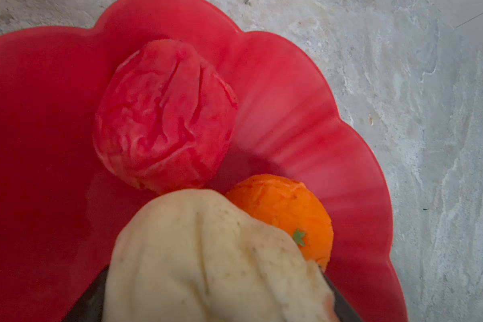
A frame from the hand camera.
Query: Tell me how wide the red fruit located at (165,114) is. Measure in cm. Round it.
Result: 6
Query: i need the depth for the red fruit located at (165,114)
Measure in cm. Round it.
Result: 12
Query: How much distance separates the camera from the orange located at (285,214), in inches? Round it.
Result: 5
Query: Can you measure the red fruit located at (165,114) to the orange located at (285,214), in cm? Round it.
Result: 7
